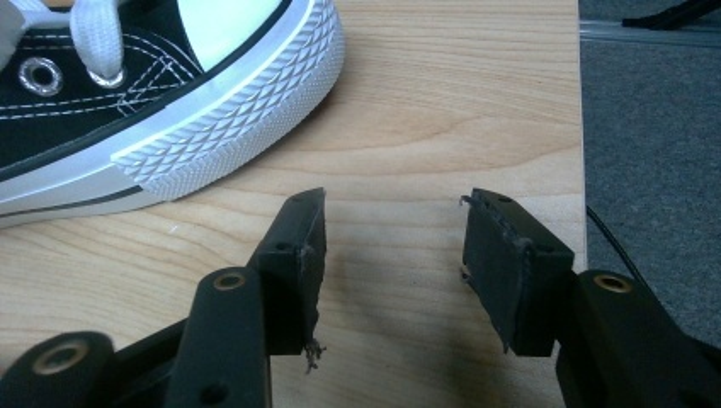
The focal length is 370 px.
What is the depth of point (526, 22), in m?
0.165
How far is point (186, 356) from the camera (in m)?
0.052
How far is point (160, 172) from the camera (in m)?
0.118
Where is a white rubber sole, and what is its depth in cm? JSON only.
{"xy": [186, 147], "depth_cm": 11.5}
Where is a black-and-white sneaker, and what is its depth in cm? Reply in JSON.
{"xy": [157, 89], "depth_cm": 10.8}
